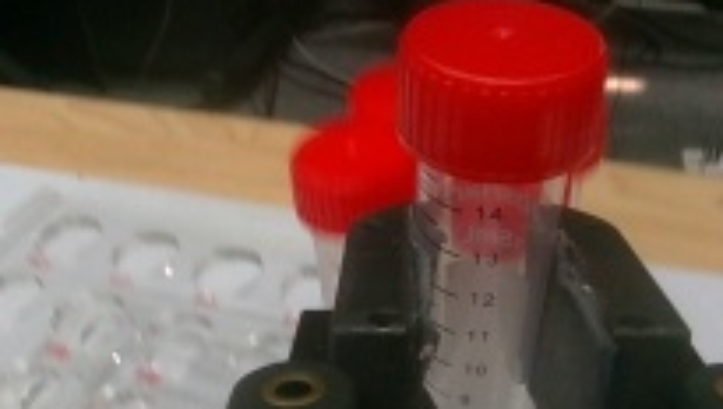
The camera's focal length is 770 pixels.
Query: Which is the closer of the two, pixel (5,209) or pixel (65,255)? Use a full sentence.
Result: Comparing pixel (5,209) and pixel (65,255), the smaller distance from the camera belongs to pixel (65,255).
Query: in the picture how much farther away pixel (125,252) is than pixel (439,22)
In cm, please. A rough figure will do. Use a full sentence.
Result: Pixel (125,252) is more remote from the camera than pixel (439,22) by 14 cm.
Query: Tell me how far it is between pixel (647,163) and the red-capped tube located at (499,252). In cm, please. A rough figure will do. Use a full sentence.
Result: Between pixel (647,163) and the red-capped tube located at (499,252), the distance is 145 cm.
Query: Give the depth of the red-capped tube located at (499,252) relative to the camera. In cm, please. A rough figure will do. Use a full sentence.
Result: The scene depth at the red-capped tube located at (499,252) is 7 cm.
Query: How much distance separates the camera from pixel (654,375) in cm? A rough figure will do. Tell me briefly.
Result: The camera sees pixel (654,375) at a depth of 7 cm.
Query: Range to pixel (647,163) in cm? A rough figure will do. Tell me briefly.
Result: Measured from the camera, pixel (647,163) is 142 cm away.
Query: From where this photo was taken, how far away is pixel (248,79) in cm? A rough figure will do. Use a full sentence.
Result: The distance between the camera and pixel (248,79) comes out to 176 cm.
